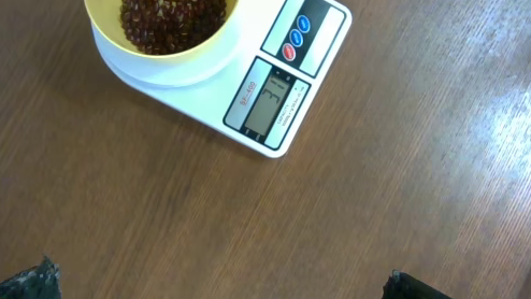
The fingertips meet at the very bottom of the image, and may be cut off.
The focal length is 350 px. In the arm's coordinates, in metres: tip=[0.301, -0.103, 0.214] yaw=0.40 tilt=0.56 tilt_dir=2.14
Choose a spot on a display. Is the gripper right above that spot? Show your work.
Display: pixel (272, 96)
Going straight down, the gripper lands at: (250, 227)
Offset right in the picture ≈ 0.020 m
Offset up in the picture ≈ 0.116 m
Picture right, in the arm's axes = (cos(yaw), sin(yaw)) = (cos(0.40), sin(0.40)) = (0.921, 0.389)
Picture up, in the arm's axes = (-sin(yaw), cos(yaw)) = (-0.389, 0.921)
Move = offset right × picture right + offset up × picture up = 0.020 × (0.921, 0.389) + 0.116 × (-0.389, 0.921) = (-0.027, 0.115) m
Target = tip + move = (0.301, -0.103) + (-0.027, 0.115) = (0.274, 0.012) m
Distance to move = √((-0.027)² + 0.115²) = 0.118 m
Lined up (within 0.02 m)? 0.118 ≥ 0.02, so no
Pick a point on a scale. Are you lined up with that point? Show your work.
Scale: pixel (243, 88)
Going straight down, the gripper lands at: (250, 227)
Offset right in the picture ≈ -0.006 m
Offset up in the picture ≈ 0.121 m
Picture right, in the arm's axes = (cos(yaw), sin(yaw)) = (cos(0.40), sin(0.40)) = (0.921, 0.389)
Picture up, in the arm's axes = (-sin(yaw), cos(yaw)) = (-0.389, 0.921)
Move = offset right × picture right + offset up × picture up = -0.006 × (0.921, 0.389) + 0.121 × (-0.389, 0.921) = (-0.053, 0.109) m
Target = tip + move = (0.301, -0.103) + (-0.053, 0.109) = (0.248, 0.006) m
Distance to move = √((-0.053)² + 0.109²) = 0.121 m
Lined up (within 0.02 m)? 0.121 ≥ 0.02, so no
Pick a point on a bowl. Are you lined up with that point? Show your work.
Bowl: pixel (102, 4)
Going straight down, the gripper lands at: (250, 227)
Offset right in the picture ≈ -0.115 m
Offset up in the picture ≈ 0.176 m
Picture right, in the arm's axes = (cos(yaw), sin(yaw)) = (cos(0.40), sin(0.40)) = (0.921, 0.389)
Picture up, in the arm's axes = (-sin(yaw), cos(yaw)) = (-0.389, 0.921)
Move = offset right × picture right + offset up × picture up = -0.115 × (0.921, 0.389) + 0.176 × (-0.389, 0.921) = (-0.174, 0.117) m
Target = tip + move = (0.301, -0.103) + (-0.174, 0.117) = (0.127, 0.014) m
Distance to move = √((-0.174)² + 0.117²) = 0.210 m
Lined up (within 0.02 m)? 0.210 ≥ 0.02, so no
